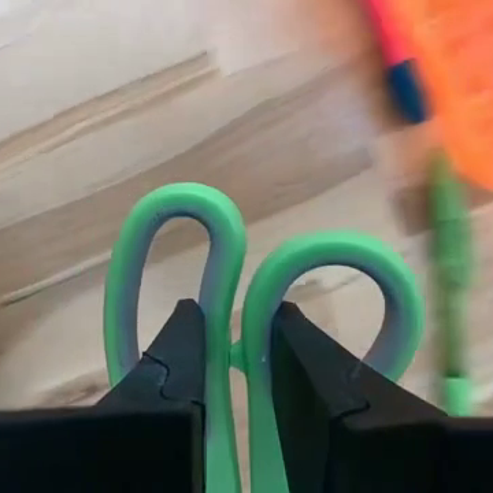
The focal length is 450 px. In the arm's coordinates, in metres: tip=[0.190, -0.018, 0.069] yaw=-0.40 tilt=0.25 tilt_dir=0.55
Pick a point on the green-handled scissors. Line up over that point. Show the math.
Green-handled scissors: pixel (286, 260)
Where the gripper would land: (250, 327)
Gap right in the image ≈ 0.005 m
Gap up in the image ≈ 0.019 m
Image right, in the arm's axes = (cos(yaw), sin(yaw)) = (cos(-0.40), sin(-0.40)) = (0.921, -0.389)
Image up, in the arm's axes = (-sin(yaw), cos(yaw)) = (0.389, 0.921)
Move = gap right × image right + gap up × image up = 0.005 × (0.921, -0.389) + 0.019 × (0.389, 0.921) = (0.012, 0.016) m
Goal = tip + move = (0.190, -0.018) + (0.012, 0.016) = (0.202, -0.002) m
Distance to move = √(0.012² + 0.016²) = 0.02000 m
Already lined up (within 0.02 m)? 0.02000 ≥ 0.02, so no
